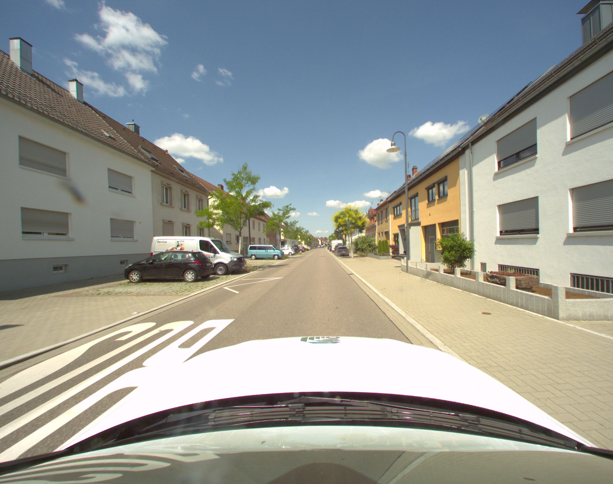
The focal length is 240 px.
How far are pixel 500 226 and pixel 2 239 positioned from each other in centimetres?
2027

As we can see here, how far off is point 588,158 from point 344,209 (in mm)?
21998

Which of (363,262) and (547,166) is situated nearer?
(547,166)

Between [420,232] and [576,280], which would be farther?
[420,232]

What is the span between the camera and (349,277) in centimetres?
1143

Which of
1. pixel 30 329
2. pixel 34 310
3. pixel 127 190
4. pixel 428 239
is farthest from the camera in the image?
pixel 428 239

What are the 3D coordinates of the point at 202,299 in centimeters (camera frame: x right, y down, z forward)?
(-338, 185, 802)

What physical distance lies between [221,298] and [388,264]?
1271 centimetres

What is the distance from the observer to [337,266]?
1764 centimetres

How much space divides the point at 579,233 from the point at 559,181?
1.88m

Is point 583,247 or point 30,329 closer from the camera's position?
point 30,329

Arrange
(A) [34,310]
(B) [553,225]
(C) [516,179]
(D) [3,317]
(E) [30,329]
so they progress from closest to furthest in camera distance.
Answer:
(E) [30,329], (D) [3,317], (A) [34,310], (B) [553,225], (C) [516,179]

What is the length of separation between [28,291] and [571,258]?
65.7 ft

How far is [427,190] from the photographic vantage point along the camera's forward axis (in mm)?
18113

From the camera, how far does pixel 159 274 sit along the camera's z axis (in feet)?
37.5

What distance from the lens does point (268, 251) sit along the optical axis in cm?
3057

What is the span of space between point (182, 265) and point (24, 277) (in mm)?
5785

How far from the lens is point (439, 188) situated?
53.4 feet

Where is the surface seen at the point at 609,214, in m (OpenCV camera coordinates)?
(8.36, -0.76, 6.28)

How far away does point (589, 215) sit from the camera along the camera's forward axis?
6809 mm

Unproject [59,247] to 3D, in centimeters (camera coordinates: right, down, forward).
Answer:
(-1133, 26, 1161)

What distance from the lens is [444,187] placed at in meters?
15.6

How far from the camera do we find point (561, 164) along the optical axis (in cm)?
752
